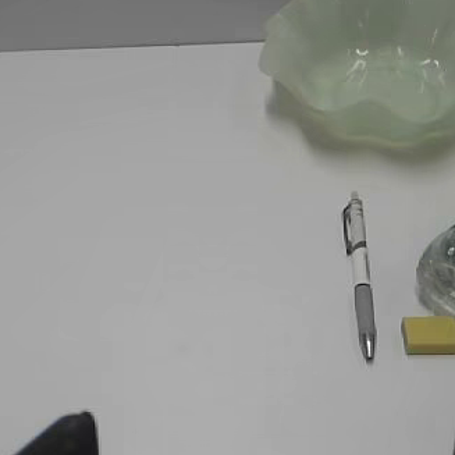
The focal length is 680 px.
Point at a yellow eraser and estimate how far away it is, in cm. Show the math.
Location: (426, 333)
Endpoints: (431, 316), (431, 354)
Span in the image = 354 - 316 = 38 px
Physical span ≈ 2.4 cm
Distance from the camera = focal length * physical span / span in the image = 680 * 2.4 / 38 = 42.9 cm
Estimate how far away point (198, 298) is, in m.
0.447
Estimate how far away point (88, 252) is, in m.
0.476
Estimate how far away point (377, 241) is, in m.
0.480
